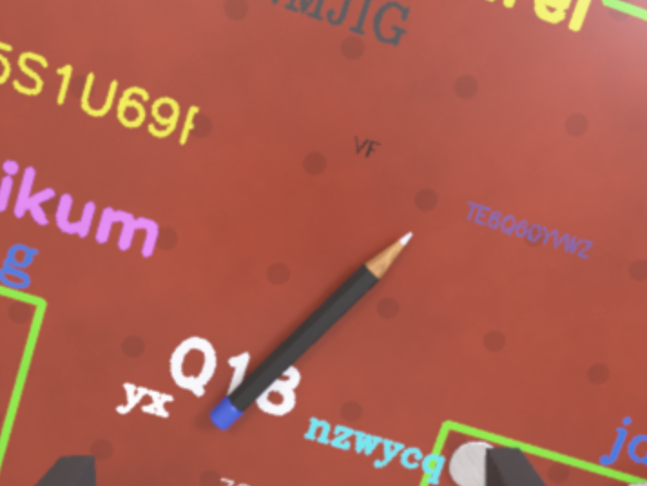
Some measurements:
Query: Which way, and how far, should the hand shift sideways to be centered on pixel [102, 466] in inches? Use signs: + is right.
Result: -3
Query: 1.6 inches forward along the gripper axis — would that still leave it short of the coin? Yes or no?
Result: Yes.
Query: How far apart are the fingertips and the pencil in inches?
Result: 4
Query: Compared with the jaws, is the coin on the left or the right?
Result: right
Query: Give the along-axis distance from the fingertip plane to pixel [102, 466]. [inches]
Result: 4
